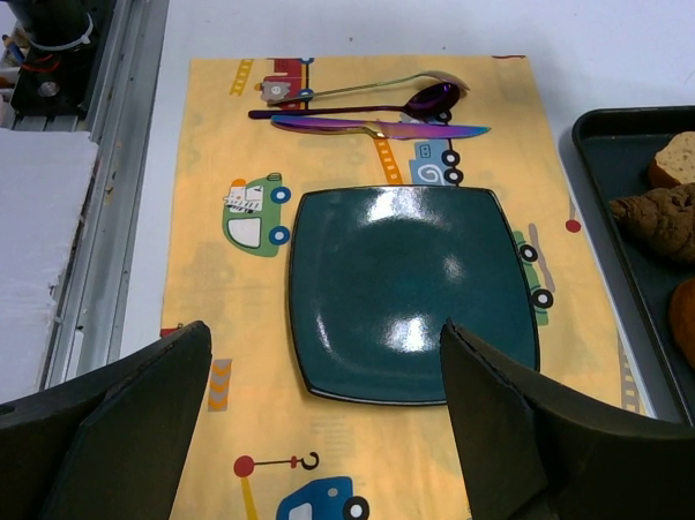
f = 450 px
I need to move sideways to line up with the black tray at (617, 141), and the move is 27.9 cm to the right.
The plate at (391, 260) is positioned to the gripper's right.
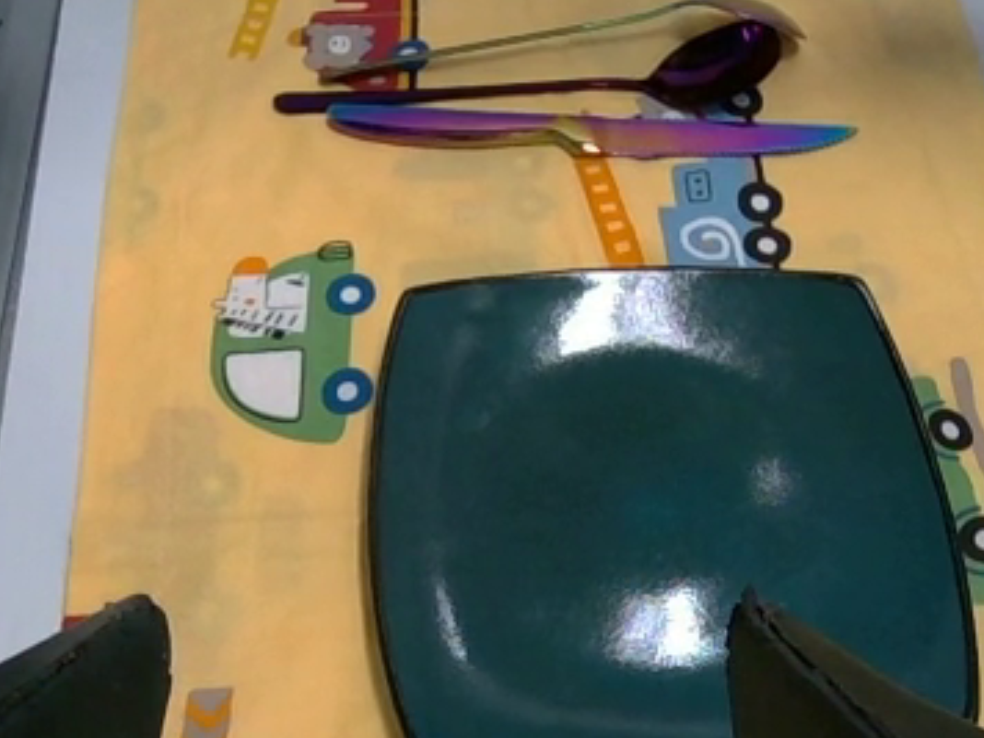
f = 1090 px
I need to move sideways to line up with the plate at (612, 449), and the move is 4.5 cm to the right.
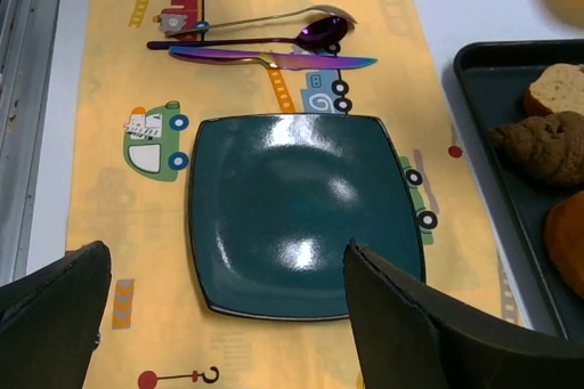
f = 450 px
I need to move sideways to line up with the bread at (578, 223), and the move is 27.3 cm to the right.
